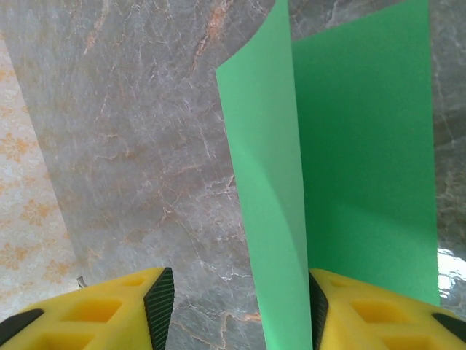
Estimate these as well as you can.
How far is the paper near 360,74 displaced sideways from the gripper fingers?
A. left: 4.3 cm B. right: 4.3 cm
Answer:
B
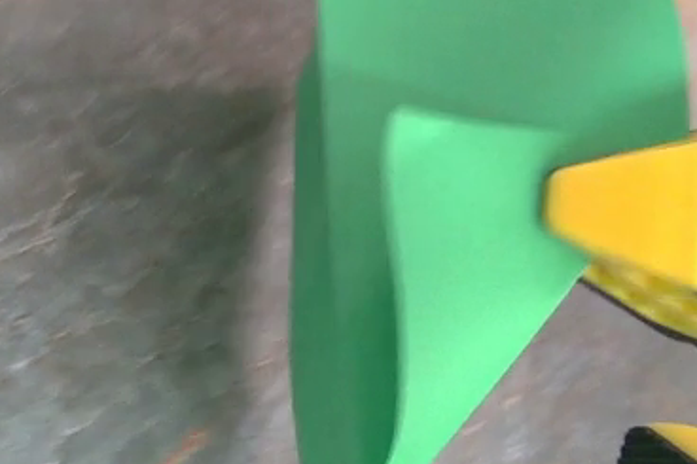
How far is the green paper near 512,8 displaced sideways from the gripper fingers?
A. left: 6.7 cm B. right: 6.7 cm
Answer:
B
